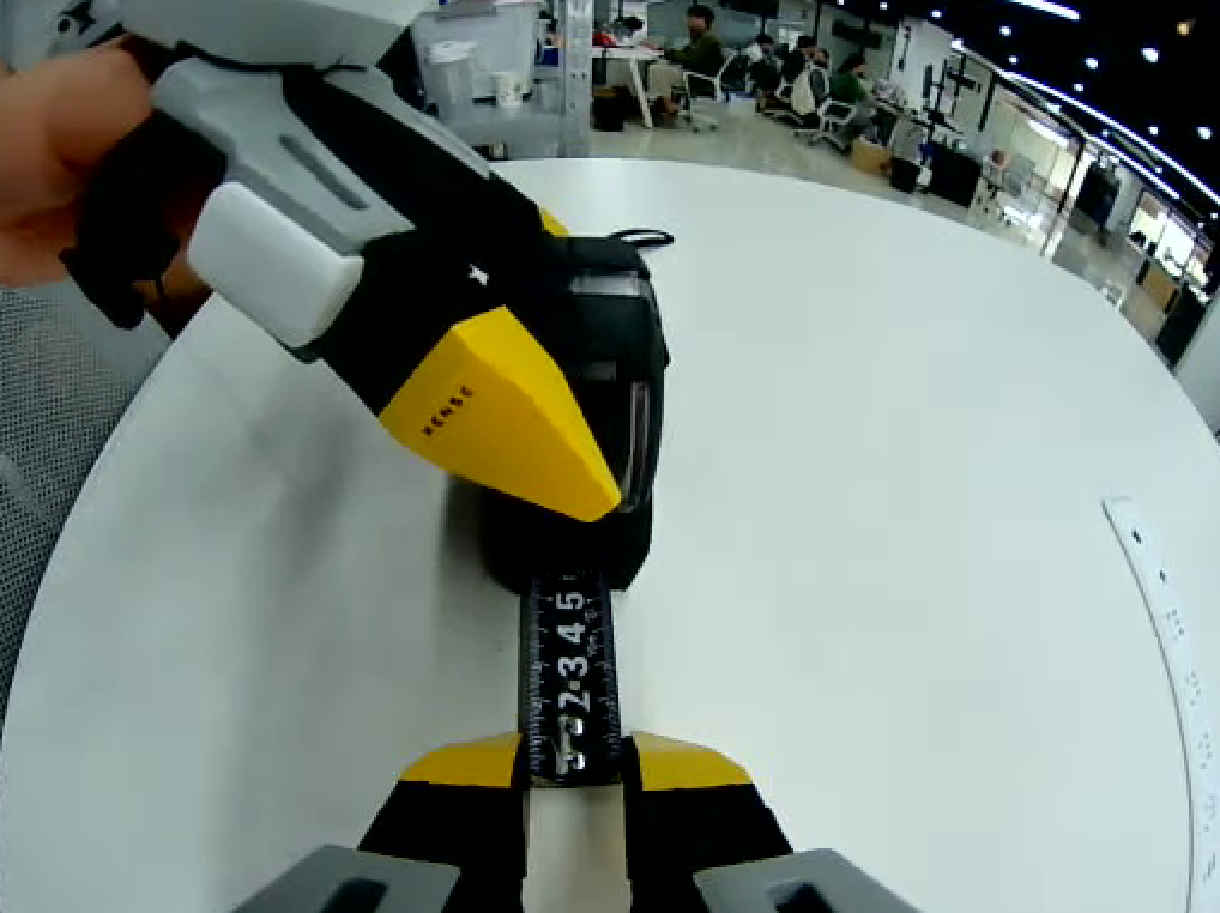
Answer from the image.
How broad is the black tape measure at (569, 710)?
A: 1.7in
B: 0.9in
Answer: B
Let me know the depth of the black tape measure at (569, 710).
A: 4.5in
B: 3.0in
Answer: A
